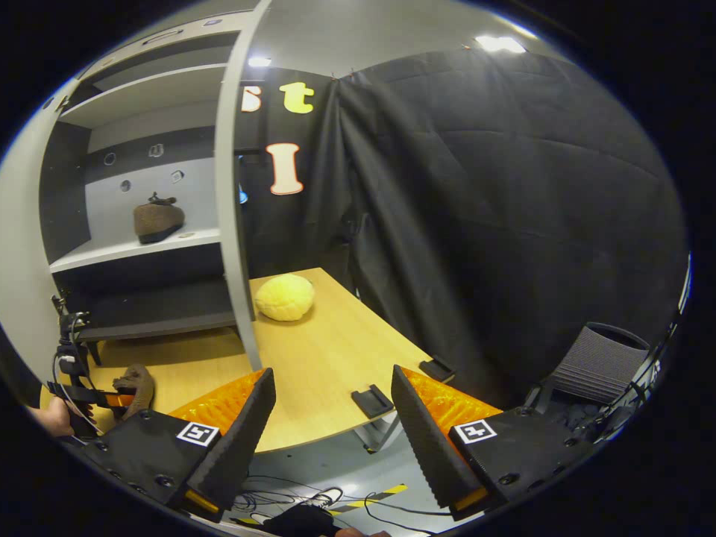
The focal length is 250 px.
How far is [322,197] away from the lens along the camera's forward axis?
1185mm

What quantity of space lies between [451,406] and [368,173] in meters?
1.120

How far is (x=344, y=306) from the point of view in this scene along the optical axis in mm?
782

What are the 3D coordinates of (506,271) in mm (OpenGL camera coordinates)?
(502, -6, -690)

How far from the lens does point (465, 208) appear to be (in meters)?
0.762

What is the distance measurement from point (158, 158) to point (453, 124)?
1010mm

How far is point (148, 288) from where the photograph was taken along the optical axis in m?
0.516

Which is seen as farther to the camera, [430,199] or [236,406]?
[430,199]

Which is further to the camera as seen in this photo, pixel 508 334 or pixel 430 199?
pixel 430 199

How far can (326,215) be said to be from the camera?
1.203 meters

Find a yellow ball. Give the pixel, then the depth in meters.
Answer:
(283, 297), 0.657 meters

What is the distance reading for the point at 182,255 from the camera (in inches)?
23.29

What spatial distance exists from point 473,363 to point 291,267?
1005mm

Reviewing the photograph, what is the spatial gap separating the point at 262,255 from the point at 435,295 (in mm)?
795

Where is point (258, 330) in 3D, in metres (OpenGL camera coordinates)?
(-0.276, -0.199, -0.605)

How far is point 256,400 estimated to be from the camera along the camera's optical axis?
0.097 meters

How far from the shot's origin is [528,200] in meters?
0.583

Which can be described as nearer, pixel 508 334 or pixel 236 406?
pixel 236 406

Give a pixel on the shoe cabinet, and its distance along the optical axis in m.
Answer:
(151, 224), 0.310 m
